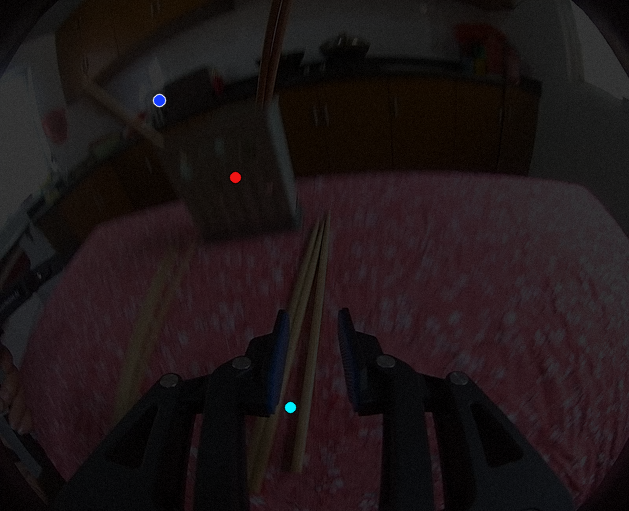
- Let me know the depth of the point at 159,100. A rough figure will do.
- 132 cm.
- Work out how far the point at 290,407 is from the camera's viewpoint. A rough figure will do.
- 14 cm.
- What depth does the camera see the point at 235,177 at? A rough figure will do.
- 22 cm.
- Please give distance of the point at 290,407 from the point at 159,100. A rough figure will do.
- 213 cm.
